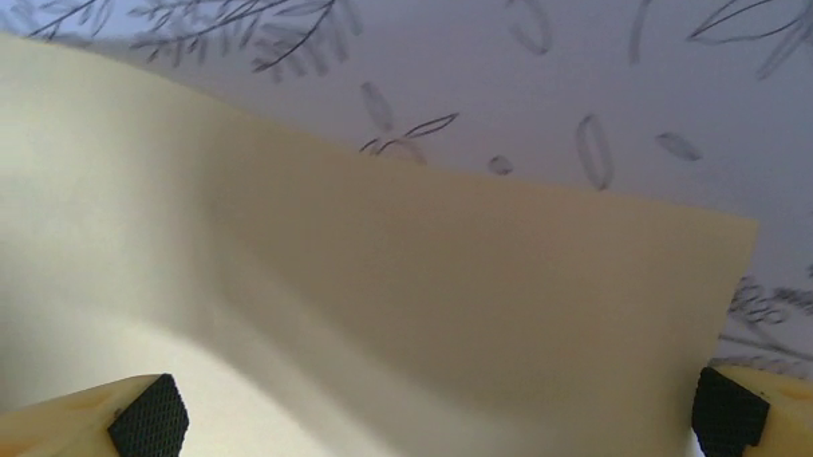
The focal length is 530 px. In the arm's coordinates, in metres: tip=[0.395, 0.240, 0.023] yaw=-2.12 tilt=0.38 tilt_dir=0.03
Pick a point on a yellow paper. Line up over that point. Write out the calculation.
Yellow paper: at (506, 331)
Going straight down, the gripper lands at: (448, 373)
Gap right in the image ~ 0.012 m
Gap up in the image ~ 0.010 m
Image right, in the arm's axes = (cos(yaw), sin(yaw)) = (cos(-2.12), sin(-2.12)) = (-0.522, -0.853)
Image up, in the arm's axes = (-sin(yaw), cos(yaw)) = (0.853, -0.522)
Move = gap right * image right + gap up * image up = 0.012 * (-0.522, -0.853) + 0.010 * (0.853, -0.522) = (0.002, -0.015) m
New position = tip + move = (0.395, 0.240) + (0.002, -0.015) = (0.397, 0.225) m
Length of the move = sqrt(0.002**2 + (-0.015)**2) = 0.015 m
Lined up already (within 0.02 m)? 0.015 < 0.02, so yes
